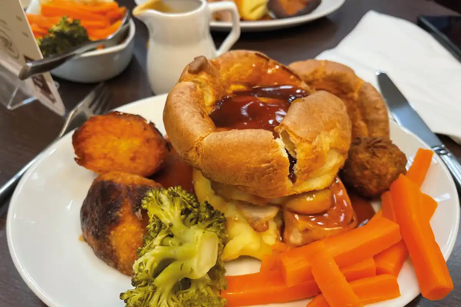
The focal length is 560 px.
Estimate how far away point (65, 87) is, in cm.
64.0
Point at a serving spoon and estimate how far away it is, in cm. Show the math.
Position in the image: (73, 52)
Edges: (18, 76), (129, 25)
Apparent size = √((129 − 18)² + (76 − 25)²) = 122 px
Actual size ≈ 11.3 cm
Distance = focal length × actual size ÷ apparent size = 560 × 11.3 ÷ 122 = 51.9 cm
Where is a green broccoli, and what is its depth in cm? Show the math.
Position in the image: (62, 37)
Edges: (40, 48), (83, 27)
Apparent size = √((83 − 40)² + (48 − 27)²) = 48 px
Actual size ≈ 5.3 cm
Distance = focal length × actual size ÷ apparent size = 560 × 5.3 ÷ 48 = 61.8 cm
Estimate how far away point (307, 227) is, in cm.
40.0
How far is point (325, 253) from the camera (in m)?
0.376
